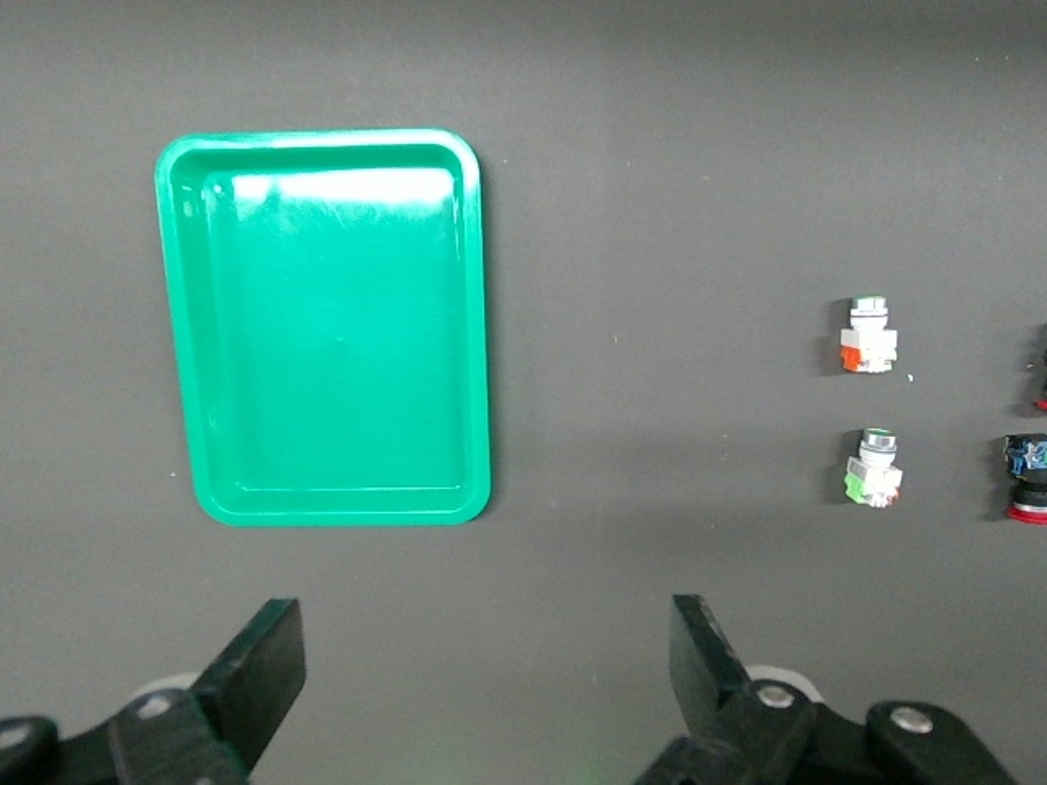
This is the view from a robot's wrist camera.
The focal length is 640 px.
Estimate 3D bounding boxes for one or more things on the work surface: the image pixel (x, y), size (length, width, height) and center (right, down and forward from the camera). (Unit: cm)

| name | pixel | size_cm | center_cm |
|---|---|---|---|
| small white plastic part | [867, 345] | [6.1, 3.4, 3.4] | [28.7, -5.1, 52.9] |
| green plastic tray | [326, 288] | [33.0, 26.1, 2.9] | [-16.3, -4.8, 54.6] |

